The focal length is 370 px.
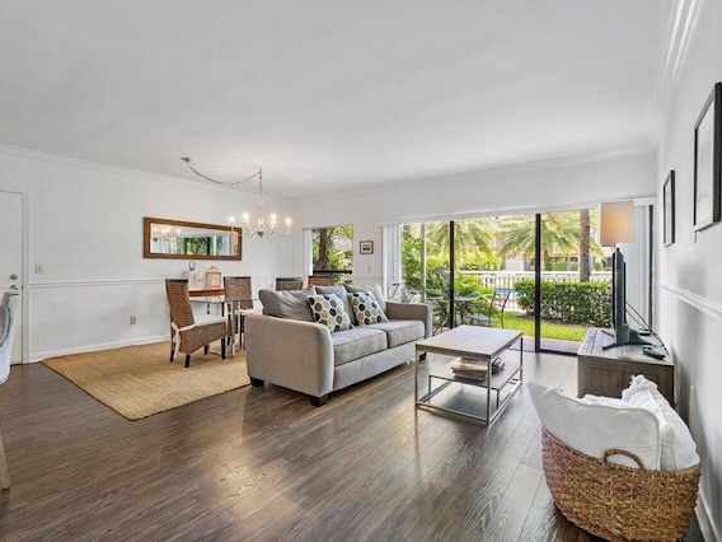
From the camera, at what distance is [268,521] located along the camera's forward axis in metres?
1.63

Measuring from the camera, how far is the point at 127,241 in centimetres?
498

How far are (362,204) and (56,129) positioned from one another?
4191mm

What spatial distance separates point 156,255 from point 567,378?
17.6 ft

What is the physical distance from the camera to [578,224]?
5082 mm

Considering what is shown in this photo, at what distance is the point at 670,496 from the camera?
1.43 meters

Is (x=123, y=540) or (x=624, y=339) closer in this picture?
(x=123, y=540)

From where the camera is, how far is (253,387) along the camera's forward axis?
3.37 metres

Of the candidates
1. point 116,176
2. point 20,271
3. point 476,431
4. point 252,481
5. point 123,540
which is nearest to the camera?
point 123,540

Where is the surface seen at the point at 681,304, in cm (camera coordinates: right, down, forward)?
(195, 21, 238)

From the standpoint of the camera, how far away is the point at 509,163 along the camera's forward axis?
4863mm

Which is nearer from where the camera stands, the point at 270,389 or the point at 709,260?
the point at 709,260

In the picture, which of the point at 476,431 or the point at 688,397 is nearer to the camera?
the point at 688,397

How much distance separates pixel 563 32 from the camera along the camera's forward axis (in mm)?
2163

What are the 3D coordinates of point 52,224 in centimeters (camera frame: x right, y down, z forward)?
(-370, -56, 430)

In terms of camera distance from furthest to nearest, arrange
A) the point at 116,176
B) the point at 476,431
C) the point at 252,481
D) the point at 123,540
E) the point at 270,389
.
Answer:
1. the point at 116,176
2. the point at 270,389
3. the point at 476,431
4. the point at 252,481
5. the point at 123,540

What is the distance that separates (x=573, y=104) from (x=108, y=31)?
3347mm

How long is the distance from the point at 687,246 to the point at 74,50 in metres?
3.81

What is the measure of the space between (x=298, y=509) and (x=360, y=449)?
0.63 m

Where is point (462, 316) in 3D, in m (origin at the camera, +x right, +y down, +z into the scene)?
(1.53, 0.69, 5.80)

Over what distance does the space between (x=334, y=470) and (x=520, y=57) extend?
2.71 m

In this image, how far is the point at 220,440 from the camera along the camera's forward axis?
7.68 ft

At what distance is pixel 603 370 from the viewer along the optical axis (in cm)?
244
